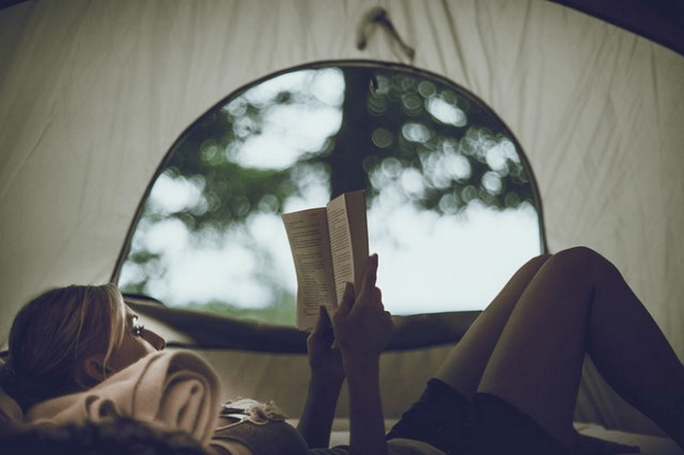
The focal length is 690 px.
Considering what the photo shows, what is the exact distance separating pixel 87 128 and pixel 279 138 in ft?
16.5

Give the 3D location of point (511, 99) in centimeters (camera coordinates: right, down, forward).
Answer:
(59, -44, 239)

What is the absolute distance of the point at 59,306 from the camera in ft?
3.43

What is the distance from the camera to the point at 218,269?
24.5 feet

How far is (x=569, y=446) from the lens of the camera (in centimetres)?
109

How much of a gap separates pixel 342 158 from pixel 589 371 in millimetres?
4622

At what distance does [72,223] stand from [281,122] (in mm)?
5069

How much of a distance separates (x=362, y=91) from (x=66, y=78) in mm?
4023

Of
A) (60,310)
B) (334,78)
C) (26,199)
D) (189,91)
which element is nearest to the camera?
(60,310)

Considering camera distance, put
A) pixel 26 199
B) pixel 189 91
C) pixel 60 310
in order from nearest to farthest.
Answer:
pixel 60 310
pixel 26 199
pixel 189 91

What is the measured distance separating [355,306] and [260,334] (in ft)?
3.95

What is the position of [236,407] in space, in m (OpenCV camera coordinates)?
(-0.16, 0.28, 1.07)

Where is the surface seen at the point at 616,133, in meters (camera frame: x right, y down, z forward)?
(0.87, -0.30, 2.20)

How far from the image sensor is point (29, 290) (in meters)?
1.95

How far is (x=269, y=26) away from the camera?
7.57 feet

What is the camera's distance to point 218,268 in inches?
294

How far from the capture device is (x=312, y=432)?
1.34 m

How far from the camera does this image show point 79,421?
0.79 metres

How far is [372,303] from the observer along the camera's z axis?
109cm

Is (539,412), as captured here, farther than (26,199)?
No

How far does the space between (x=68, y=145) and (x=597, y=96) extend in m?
1.65

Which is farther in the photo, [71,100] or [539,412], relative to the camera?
[71,100]

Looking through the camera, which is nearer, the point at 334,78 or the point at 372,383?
the point at 372,383
